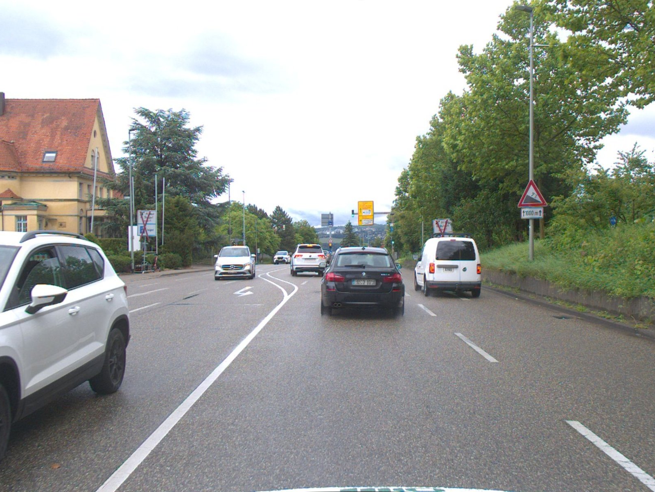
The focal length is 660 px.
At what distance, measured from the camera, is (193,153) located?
6794 centimetres

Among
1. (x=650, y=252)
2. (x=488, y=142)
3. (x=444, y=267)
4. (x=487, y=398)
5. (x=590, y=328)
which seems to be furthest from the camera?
(x=488, y=142)

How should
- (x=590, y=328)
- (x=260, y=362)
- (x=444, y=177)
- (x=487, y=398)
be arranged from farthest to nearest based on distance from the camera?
(x=444, y=177)
(x=590, y=328)
(x=260, y=362)
(x=487, y=398)

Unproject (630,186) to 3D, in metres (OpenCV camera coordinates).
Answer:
(9.76, -1.83, 20.85)

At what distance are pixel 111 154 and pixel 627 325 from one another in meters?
69.9

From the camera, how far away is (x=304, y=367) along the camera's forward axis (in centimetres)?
845

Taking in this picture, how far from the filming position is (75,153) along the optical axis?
222ft

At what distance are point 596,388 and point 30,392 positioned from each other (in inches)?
220

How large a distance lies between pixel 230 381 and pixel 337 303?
5.85 m

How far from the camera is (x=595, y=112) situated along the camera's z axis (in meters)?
25.1

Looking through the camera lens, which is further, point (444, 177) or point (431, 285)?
point (444, 177)

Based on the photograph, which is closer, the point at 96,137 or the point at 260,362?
the point at 260,362

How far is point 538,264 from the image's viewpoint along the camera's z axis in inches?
775

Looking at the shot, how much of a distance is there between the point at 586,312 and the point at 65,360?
39.8 feet

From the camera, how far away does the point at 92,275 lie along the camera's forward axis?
6539 millimetres

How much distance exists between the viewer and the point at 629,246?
15.1 meters

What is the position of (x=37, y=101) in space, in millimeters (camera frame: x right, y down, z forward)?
(-30718, -14612, 71473)

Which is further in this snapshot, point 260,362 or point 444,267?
point 444,267

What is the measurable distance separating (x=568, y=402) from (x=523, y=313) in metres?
9.51

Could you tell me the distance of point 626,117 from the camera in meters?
26.6

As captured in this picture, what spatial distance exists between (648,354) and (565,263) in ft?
27.8

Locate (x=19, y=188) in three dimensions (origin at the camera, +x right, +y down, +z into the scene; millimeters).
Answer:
(-29899, -5358, 65768)

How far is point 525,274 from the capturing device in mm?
21306
